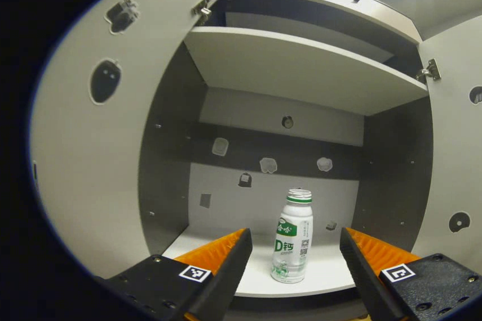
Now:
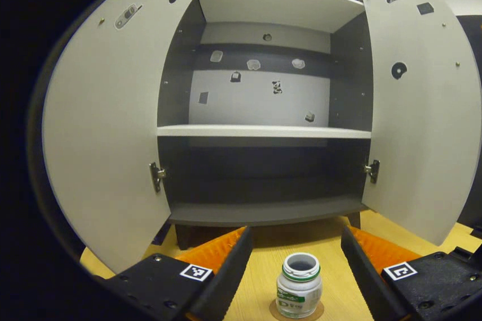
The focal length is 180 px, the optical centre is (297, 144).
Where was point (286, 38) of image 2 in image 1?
[312, 125]
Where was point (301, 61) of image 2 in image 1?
[328, 161]
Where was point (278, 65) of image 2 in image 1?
[299, 165]
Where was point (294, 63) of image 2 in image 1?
[319, 164]
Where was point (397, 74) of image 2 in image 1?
[455, 227]
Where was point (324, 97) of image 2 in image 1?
[350, 204]
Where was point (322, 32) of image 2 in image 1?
[356, 115]
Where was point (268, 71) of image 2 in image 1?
[286, 175]
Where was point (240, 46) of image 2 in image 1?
[251, 134]
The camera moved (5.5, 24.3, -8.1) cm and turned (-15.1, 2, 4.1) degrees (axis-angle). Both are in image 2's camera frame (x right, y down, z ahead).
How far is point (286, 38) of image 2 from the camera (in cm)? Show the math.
Match in image 1: (312, 125)
Lens distortion: too large to triangulate
Depth by eye: about 54.2 cm
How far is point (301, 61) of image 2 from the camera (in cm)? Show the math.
Match in image 1: (328, 161)
Lens distortion: too large to triangulate
Depth by eye: about 57.1 cm
